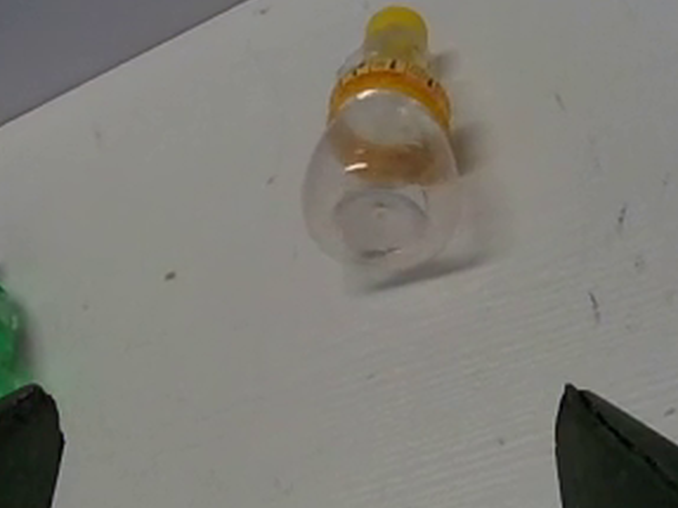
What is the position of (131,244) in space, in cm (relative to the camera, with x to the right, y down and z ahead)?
(-11.7, -0.5, 52.3)

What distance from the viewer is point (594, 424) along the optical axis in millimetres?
129

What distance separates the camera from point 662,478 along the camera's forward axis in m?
0.10

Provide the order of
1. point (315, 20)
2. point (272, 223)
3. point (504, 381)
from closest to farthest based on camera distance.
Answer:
point (504, 381) → point (272, 223) → point (315, 20)

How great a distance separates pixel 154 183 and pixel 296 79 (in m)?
0.10

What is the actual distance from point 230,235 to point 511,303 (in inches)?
6.72

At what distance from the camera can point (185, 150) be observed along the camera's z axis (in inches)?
21.78

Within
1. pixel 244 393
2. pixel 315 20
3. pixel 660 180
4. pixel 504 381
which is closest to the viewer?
pixel 504 381

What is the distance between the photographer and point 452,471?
345 millimetres

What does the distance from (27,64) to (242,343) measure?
1.038 ft

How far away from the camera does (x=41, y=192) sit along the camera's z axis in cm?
59.8

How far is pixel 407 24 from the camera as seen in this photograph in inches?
18.26

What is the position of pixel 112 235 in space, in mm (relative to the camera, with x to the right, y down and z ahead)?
(-131, -10, 537)

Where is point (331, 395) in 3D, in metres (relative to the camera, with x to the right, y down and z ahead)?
(-0.003, 0.061, 0.394)

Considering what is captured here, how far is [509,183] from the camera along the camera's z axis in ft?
1.38

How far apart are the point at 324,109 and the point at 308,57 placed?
0.05m

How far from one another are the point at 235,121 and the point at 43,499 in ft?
1.38

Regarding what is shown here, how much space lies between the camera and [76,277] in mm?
528

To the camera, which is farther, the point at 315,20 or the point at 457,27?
the point at 315,20

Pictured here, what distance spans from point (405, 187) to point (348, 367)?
0.08m

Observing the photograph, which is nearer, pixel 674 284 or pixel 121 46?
pixel 674 284

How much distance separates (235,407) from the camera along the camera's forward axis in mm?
415

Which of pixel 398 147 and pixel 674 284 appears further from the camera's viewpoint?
pixel 398 147
